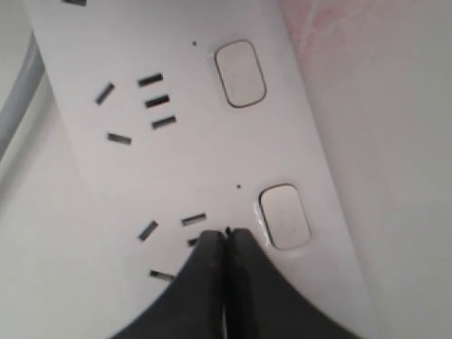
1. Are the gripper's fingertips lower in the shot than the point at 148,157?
Yep
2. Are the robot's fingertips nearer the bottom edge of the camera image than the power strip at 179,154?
Yep
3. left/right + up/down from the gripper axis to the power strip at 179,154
Left: 0.013 metres and up: 0.032 metres
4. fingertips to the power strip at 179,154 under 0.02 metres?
Nope
